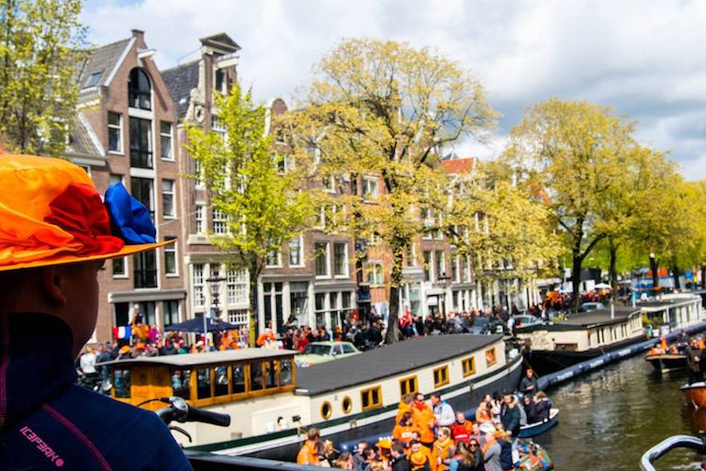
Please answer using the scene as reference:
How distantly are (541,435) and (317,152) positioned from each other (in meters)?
17.8

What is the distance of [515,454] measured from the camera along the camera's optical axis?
1570 centimetres

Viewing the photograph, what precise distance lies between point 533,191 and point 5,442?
49965 millimetres

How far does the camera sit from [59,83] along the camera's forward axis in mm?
23931

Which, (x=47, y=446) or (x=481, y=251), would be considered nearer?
(x=47, y=446)

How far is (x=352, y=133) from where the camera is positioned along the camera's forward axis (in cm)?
3254

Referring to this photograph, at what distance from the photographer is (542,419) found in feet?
74.7

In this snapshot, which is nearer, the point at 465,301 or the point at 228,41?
the point at 228,41

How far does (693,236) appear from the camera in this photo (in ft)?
174

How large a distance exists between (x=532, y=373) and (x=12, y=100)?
17081 millimetres

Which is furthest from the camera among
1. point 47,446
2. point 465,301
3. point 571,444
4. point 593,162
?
point 465,301

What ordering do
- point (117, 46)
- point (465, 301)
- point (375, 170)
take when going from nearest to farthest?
point (375, 170) < point (117, 46) < point (465, 301)

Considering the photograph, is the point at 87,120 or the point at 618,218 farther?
the point at 618,218

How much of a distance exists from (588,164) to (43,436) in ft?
165

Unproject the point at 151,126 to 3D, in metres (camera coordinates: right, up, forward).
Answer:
(-9.36, 5.09, 38.11)

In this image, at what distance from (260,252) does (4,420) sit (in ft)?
97.5

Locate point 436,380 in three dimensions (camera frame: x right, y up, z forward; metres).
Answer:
(2.43, -4.22, 23.45)

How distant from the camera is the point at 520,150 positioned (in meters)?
49.7

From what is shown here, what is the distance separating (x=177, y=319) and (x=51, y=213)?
1455 inches

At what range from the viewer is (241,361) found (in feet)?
61.2

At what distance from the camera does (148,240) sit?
181 centimetres

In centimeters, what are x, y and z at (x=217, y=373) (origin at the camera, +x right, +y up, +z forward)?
(-306, -311, 1834)

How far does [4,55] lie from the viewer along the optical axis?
22594mm
